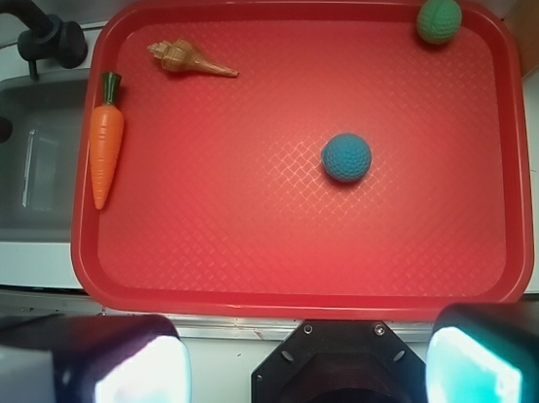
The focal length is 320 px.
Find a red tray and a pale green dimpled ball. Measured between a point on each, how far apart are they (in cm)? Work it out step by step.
Red tray: pixel (243, 252), depth ≈ 28.9 cm
Pale green dimpled ball: pixel (439, 20), depth ≈ 28.4 cm
Gap in the image plane ≈ 28.0 cm
Depth gap = 28.9 − 28.4 = 0.5 cm
Straight-line distance = √(gap in the image plane² + depth gap²) = √(28.0² + 0.5²) = 28.0 cm
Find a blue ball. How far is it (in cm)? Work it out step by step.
Position in the image: (346, 157)
Opposite edges: (322, 158), (372, 158)
Span in pixels = 372 − 322 = 50 px
Real span ≈ 4.1 cm
Distance = focal length × real span / span in pixels = 320 × 4.1 / 50 = 26.2 cm
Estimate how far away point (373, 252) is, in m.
0.287
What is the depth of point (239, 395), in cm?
27.9
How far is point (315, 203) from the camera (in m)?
0.293
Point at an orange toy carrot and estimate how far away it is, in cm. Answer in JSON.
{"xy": [106, 142], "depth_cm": 28.6}
